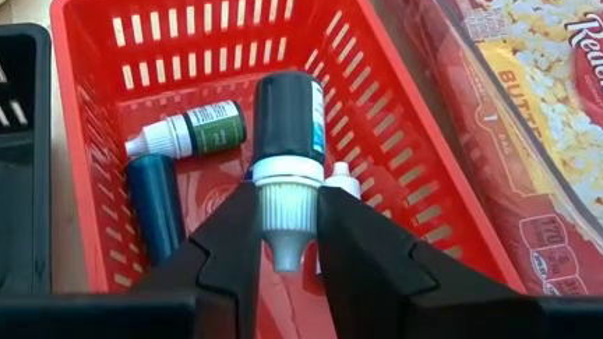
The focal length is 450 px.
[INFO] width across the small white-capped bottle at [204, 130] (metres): 0.017
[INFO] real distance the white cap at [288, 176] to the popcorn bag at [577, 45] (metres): 0.151
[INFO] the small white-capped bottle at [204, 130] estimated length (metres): 0.050
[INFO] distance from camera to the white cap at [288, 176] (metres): 0.108
